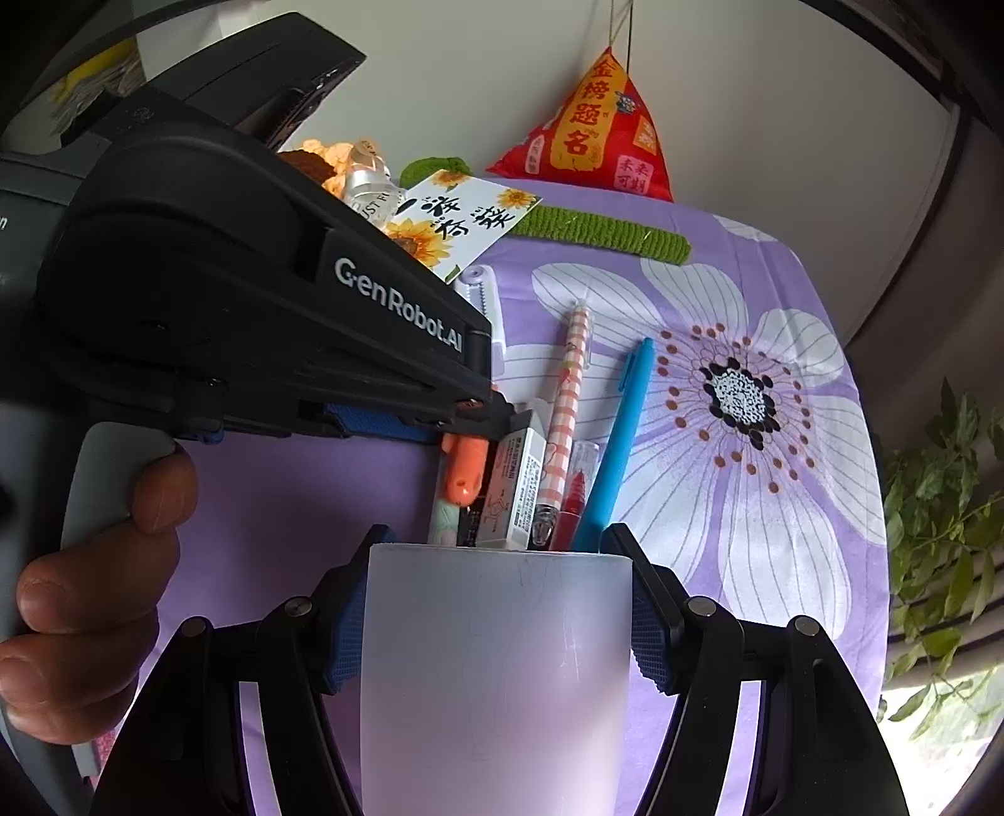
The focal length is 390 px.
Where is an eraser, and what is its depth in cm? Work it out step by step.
Location: (521, 484)
Opposite edges: (490, 476), (538, 486)
Span in the image = √((538 - 490)² + (486 - 476)²) = 49 px
Physical span ≈ 1.7 cm
Distance from the camera = focal length × physical span / span in the image = 390 × 1.7 / 49 = 13.5 cm
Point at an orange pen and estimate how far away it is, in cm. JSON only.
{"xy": [466, 468], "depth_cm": 13.5}
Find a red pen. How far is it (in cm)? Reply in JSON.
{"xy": [575, 496], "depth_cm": 14.2}
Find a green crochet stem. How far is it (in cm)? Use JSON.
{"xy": [603, 230], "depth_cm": 22.3}
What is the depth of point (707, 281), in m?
0.222
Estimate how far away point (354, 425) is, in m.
0.135
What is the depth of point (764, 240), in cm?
25.8
